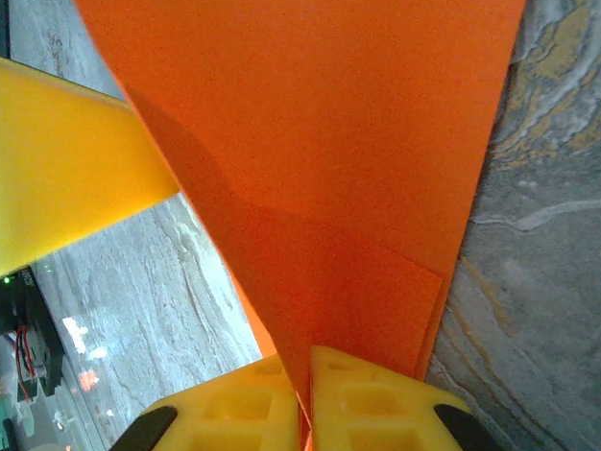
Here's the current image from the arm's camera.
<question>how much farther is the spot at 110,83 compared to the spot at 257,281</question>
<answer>It's 8.2 cm farther away.</answer>
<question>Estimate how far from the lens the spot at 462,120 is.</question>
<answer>It's about 6.6 cm away.</answer>
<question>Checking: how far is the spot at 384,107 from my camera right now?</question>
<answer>7.4 cm.</answer>
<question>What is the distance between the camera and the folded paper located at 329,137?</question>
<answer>Estimated at 8.1 cm.</answer>
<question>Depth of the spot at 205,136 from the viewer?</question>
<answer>Estimated at 8.9 cm.</answer>
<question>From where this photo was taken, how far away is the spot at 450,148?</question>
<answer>6.8 cm from the camera.</answer>
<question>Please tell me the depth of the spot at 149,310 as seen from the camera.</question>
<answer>I'd estimate 17.4 cm.</answer>
